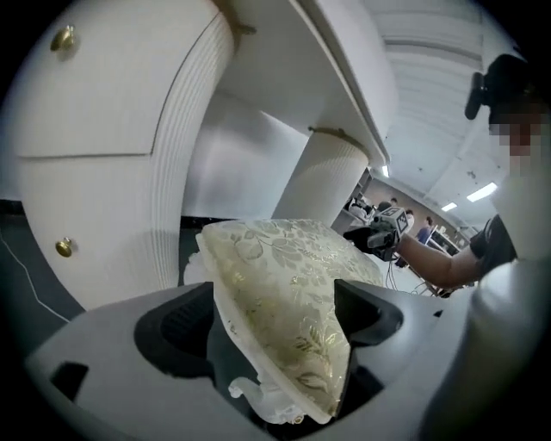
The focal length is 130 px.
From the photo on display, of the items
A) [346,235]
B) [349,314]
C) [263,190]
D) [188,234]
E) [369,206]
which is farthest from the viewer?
[369,206]

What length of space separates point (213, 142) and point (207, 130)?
6.7cm

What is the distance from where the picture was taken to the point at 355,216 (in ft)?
3.794

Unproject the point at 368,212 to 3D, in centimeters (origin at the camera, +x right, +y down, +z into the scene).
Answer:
(106.7, -8.4, 130.4)

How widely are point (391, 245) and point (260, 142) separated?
2.547 feet

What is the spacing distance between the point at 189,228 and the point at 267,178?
589 mm

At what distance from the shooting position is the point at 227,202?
2.655 feet

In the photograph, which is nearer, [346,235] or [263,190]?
[346,235]

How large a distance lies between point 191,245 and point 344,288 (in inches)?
27.75

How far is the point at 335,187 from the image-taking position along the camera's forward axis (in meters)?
0.487

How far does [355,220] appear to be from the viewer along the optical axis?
1.167 metres

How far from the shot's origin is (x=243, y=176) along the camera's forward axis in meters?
0.762

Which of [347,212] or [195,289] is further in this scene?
[347,212]

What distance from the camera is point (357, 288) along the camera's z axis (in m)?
0.081

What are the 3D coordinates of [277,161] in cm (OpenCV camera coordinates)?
(1.3, -39.1, 82.9)

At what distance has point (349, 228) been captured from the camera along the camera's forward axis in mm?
1185

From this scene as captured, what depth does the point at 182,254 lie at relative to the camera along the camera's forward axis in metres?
0.514
